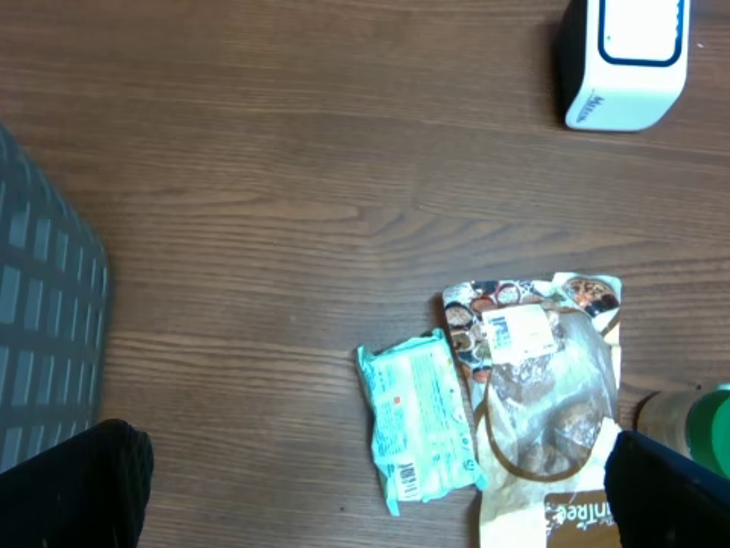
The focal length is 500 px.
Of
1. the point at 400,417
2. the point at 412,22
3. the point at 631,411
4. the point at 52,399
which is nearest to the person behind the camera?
the point at 52,399

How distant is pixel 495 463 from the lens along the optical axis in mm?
369

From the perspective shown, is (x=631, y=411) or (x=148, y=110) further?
(x=148, y=110)

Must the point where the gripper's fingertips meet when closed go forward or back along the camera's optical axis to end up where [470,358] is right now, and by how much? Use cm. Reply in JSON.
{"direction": "forward", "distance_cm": 27.6}

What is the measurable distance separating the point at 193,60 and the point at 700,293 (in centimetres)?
49.8

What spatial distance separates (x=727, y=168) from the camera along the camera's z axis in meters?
0.46

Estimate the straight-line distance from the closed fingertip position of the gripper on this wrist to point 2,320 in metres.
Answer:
0.21

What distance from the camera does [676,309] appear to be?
1.377ft

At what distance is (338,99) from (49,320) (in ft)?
0.97

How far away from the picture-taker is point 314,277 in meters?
0.41

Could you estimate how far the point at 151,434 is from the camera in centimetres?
37.0

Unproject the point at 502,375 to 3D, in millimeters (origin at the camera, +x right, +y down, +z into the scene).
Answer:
(104, 76, 370)

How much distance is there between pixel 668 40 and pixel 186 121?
1.360ft

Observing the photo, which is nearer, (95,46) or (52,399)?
(52,399)

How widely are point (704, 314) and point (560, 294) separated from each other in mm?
144

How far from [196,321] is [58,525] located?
1.084 ft

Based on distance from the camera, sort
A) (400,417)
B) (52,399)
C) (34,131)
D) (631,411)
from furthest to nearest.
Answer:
(34,131) → (631,411) → (400,417) → (52,399)

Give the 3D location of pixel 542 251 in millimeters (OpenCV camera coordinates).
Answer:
(153, -19, 425)

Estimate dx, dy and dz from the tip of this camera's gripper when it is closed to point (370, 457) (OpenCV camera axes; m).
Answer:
(0.003, 0.106, 0.280)

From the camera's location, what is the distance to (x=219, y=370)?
0.39 meters

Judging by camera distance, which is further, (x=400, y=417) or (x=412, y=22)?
(x=412, y=22)

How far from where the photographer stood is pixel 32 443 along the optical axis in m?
0.26

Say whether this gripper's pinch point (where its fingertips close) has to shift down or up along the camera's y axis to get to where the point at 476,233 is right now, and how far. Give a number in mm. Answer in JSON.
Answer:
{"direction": "up", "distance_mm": 69}

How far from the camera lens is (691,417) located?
1.082ft

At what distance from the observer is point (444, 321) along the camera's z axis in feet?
1.33

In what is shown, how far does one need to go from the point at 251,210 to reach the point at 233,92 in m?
0.12

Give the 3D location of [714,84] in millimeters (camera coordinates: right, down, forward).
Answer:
(347, -188, 481)
